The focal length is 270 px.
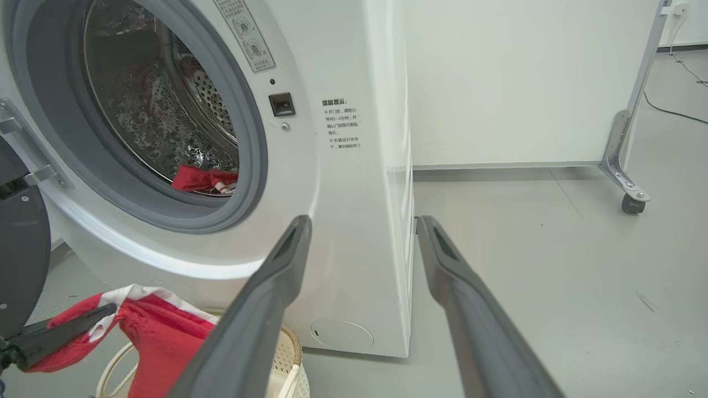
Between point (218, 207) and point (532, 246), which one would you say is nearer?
point (218, 207)

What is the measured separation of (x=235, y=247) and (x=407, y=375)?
337 millimetres

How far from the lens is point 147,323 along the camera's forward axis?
0.26 m

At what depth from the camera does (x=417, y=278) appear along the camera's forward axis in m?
0.58

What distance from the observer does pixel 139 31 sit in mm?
470

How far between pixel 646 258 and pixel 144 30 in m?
1.09

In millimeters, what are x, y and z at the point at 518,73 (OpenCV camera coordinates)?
(414, -308, 667)

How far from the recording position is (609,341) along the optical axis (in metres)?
0.42

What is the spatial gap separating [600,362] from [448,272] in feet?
1.77

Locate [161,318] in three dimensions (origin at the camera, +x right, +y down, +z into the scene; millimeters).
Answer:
(-198, 126, 277)

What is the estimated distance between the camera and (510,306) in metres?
0.51

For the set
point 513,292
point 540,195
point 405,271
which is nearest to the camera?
point 405,271

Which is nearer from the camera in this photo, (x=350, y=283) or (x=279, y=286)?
(x=279, y=286)

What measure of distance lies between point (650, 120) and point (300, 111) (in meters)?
1.53

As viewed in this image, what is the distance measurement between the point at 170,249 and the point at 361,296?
29.8 centimetres

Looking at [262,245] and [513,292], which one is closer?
[262,245]

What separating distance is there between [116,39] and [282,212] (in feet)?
1.31

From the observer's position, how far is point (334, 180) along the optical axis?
0.851 feet

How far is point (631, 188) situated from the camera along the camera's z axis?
2.166 ft

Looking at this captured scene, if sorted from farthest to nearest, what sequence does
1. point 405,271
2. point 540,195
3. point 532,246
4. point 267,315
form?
point 540,195 → point 532,246 → point 405,271 → point 267,315

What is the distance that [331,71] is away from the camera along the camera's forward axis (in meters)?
0.20

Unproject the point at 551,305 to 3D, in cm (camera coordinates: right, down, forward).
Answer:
(37.2, 20.2, 49.7)

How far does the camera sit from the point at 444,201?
81.5cm
